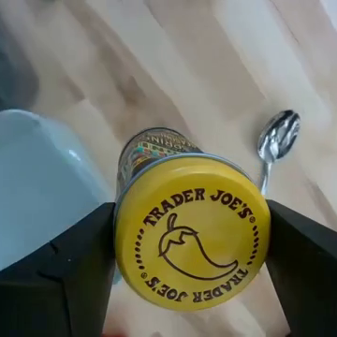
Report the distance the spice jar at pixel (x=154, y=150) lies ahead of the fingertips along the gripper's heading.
2.8 centimeters
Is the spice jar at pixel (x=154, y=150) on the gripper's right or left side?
left
